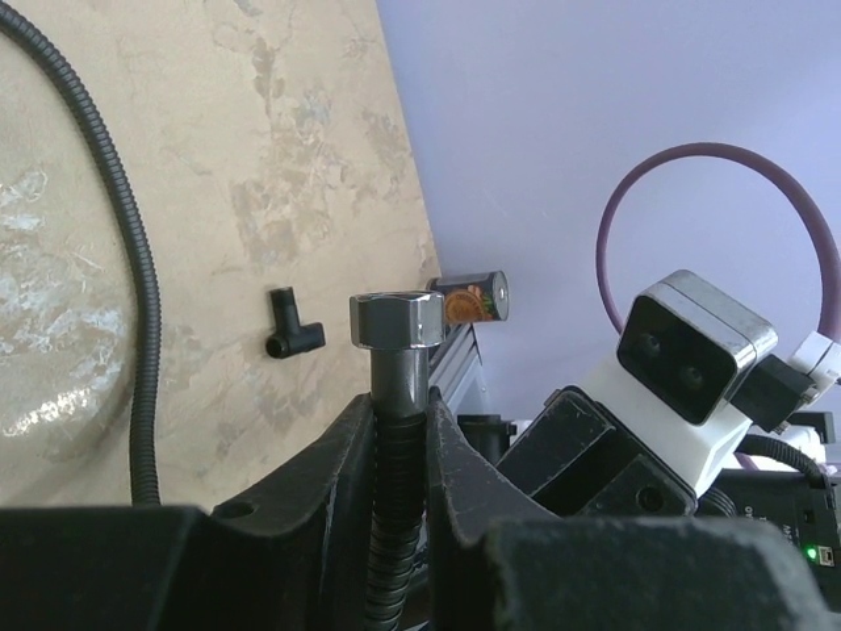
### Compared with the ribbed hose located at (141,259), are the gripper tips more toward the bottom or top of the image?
Bottom.

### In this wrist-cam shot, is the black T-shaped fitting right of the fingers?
No.

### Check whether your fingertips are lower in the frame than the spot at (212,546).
No.

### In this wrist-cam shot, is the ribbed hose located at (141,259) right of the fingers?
No.

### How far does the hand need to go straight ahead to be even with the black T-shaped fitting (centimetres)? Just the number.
21.0

